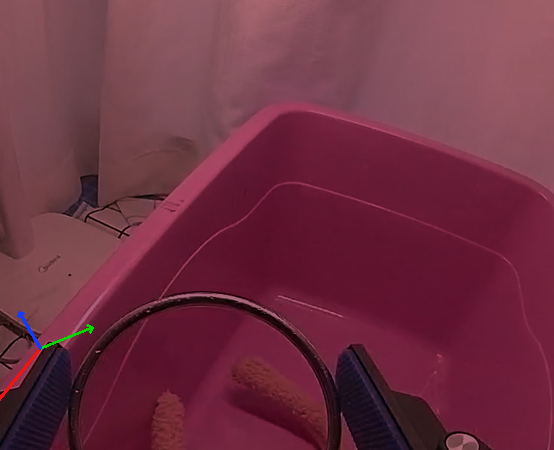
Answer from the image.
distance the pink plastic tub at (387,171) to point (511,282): 138 millimeters
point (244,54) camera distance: 323 millimeters
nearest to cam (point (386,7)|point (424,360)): point (386,7)
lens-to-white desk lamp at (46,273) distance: 409 millimeters
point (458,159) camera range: 338 millimeters
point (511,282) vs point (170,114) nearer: point (511,282)
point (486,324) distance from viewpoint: 364 millimeters
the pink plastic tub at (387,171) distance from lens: 363 millimeters
